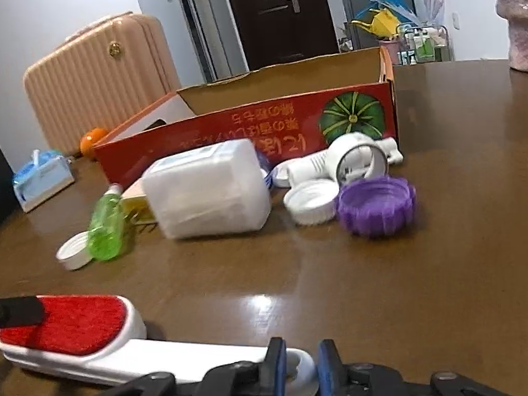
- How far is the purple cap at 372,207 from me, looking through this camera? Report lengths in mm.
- Approx. 240 mm
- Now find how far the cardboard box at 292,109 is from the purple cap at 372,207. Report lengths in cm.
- Approx. 14.0 cm
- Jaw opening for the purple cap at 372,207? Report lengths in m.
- Approx. 0.050 m
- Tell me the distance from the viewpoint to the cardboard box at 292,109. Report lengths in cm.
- Approx. 32.4 cm
